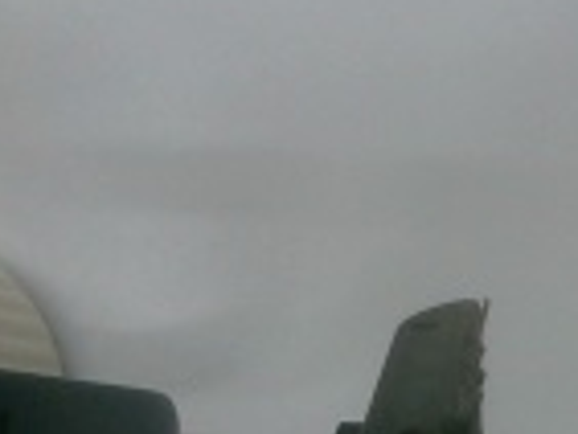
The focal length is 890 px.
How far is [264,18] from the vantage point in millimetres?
197

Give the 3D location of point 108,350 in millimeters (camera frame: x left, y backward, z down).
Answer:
(35, -192, 27)

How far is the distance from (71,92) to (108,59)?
1.0 cm

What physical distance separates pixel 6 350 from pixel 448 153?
89 millimetres

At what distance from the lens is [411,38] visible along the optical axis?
185 millimetres

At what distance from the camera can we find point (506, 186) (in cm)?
17.1

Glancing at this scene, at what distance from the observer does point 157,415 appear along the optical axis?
141 millimetres

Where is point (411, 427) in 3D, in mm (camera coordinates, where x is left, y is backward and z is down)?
(-10, -75, 18)

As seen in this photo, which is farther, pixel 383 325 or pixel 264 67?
pixel 264 67

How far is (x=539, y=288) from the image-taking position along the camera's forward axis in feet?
0.541

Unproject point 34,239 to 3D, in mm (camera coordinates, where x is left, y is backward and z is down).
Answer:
(51, -203, 5)

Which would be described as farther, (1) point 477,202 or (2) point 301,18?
(2) point 301,18

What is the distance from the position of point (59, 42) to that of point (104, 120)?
21mm

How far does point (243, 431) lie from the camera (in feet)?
0.586

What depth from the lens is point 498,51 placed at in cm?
17.8

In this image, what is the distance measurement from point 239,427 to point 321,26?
83 millimetres

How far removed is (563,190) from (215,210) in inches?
2.79

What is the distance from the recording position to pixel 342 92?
188mm

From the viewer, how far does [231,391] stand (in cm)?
18.1

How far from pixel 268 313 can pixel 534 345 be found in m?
0.053
